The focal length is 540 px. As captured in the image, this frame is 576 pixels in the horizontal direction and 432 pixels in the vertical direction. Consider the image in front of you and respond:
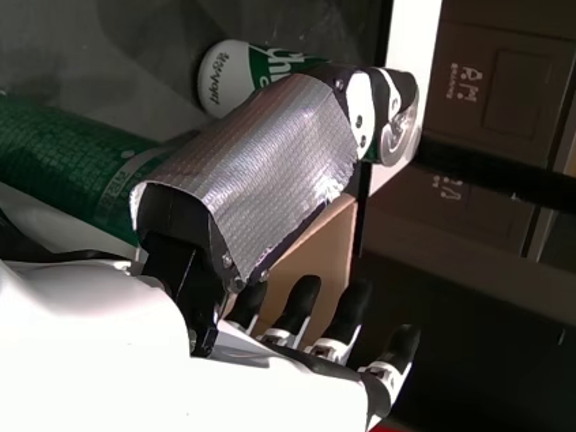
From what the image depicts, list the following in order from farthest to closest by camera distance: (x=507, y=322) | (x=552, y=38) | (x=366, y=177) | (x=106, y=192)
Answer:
(x=507, y=322)
(x=552, y=38)
(x=366, y=177)
(x=106, y=192)

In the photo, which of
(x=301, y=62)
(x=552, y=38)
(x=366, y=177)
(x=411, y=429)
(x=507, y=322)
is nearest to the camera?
(x=301, y=62)

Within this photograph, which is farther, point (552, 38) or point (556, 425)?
point (556, 425)

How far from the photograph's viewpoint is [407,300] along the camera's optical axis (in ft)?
8.358

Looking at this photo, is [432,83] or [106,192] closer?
[106,192]

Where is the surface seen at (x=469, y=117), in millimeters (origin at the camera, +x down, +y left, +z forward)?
(-352, -650, 1887)

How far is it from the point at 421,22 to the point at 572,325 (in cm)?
196.1

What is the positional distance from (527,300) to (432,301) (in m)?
0.425

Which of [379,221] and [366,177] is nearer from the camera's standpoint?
[366,177]

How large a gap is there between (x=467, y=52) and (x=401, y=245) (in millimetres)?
941

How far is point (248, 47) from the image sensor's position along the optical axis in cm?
33.1

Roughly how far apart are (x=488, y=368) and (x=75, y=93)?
259.7 centimetres

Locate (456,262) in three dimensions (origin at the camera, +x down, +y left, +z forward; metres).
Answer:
(0.199, -0.728, 2.291)

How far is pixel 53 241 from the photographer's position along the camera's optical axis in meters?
0.185

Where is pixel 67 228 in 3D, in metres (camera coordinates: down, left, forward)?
(0.004, 0.072, 0.176)

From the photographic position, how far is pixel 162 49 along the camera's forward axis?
30.2 centimetres

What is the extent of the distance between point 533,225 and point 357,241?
161.4 centimetres

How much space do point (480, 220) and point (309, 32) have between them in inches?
73.70

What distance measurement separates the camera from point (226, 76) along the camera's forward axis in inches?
12.76

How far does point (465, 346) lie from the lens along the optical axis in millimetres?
2514

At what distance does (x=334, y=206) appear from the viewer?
347 mm

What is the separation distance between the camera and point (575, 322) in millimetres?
2159

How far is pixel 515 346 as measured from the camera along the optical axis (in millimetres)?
2371
